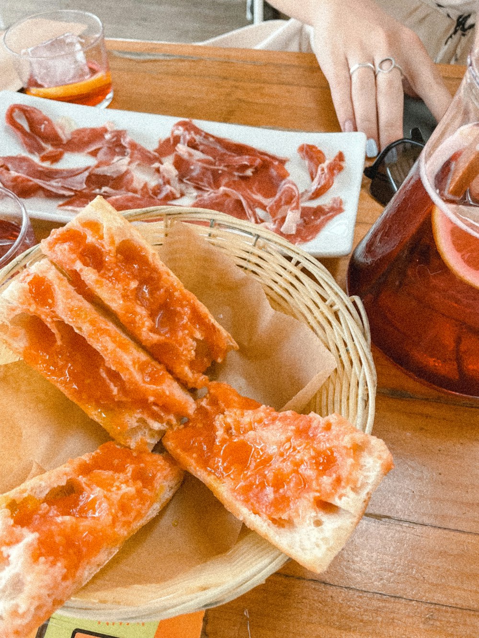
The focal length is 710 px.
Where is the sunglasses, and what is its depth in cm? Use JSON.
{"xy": [393, 166], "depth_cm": 51.4}
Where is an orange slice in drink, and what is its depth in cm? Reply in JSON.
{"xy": [74, 88], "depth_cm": 60.3}
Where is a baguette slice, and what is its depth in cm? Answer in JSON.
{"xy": [283, 471], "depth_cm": 35.8}
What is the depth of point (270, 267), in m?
0.429
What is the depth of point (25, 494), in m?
0.349
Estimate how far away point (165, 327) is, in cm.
39.6
